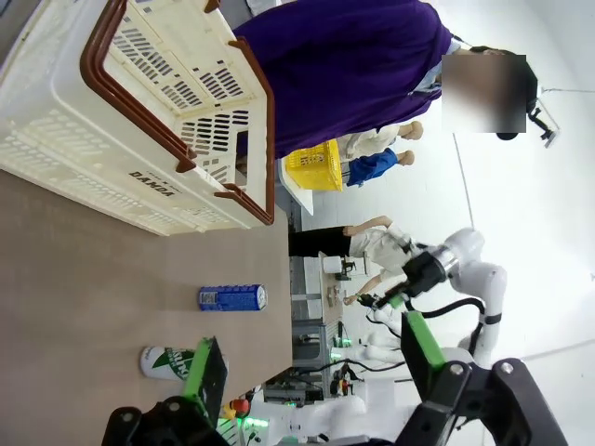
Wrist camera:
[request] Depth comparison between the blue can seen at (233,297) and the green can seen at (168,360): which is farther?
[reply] the blue can
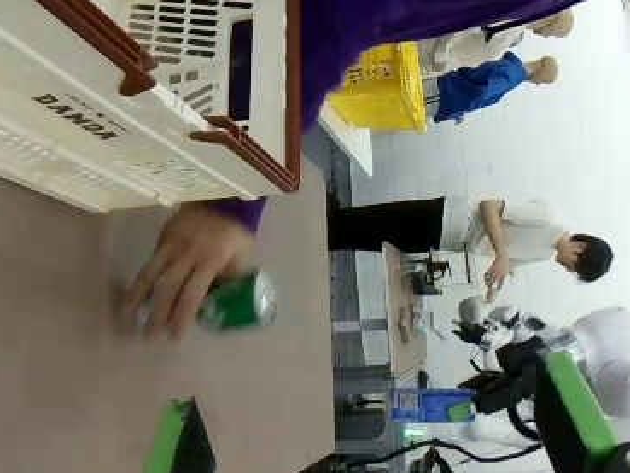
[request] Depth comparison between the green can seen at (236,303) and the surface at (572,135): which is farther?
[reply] the surface at (572,135)
